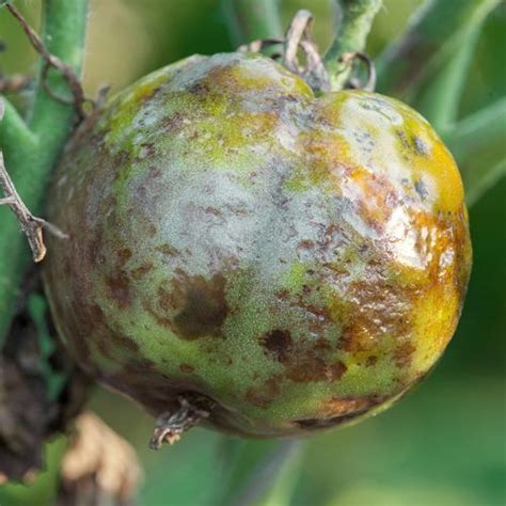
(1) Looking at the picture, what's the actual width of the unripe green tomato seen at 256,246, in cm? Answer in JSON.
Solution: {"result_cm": 6.4}
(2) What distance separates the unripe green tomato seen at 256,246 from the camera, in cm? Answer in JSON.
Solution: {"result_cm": 24.0}
